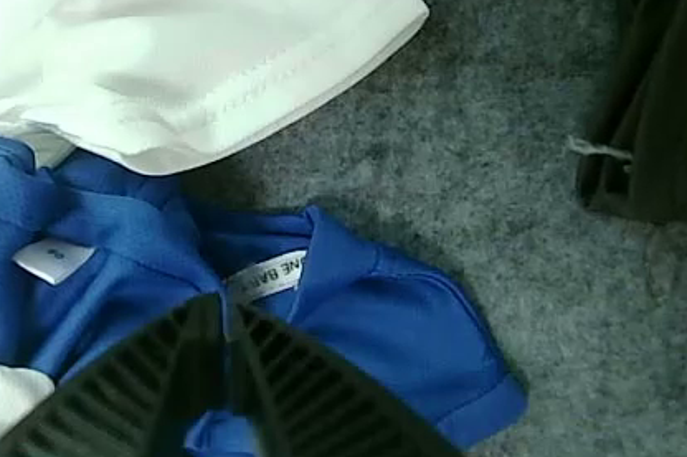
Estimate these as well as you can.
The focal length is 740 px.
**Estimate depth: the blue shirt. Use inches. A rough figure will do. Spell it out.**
Nine inches.

